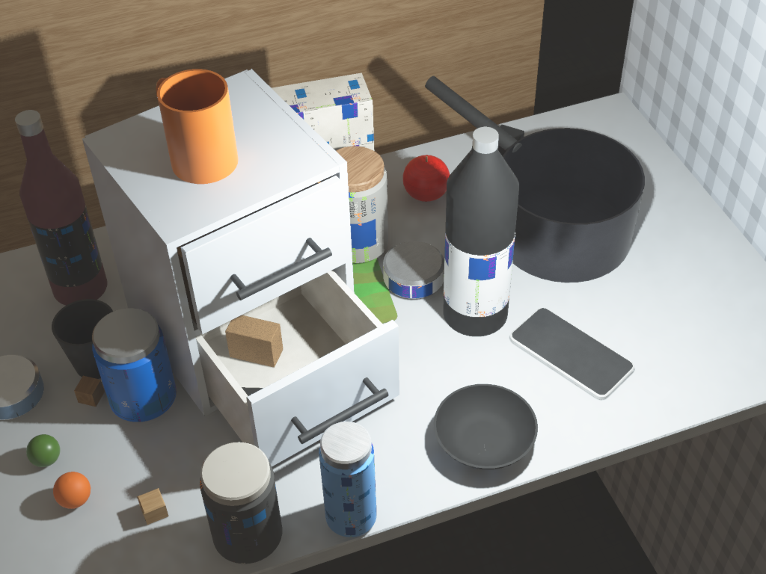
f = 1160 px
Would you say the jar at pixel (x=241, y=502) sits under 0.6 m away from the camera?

no

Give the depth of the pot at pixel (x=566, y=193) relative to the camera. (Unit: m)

1.73 m

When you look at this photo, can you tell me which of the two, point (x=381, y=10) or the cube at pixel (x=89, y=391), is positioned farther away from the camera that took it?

point (x=381, y=10)

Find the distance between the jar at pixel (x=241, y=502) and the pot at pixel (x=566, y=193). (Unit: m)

0.75 m

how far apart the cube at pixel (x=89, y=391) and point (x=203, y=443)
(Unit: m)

0.16 m

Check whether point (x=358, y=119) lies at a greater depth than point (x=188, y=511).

yes

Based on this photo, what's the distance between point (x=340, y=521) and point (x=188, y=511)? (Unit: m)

0.19 m

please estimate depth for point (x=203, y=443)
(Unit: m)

1.44 m

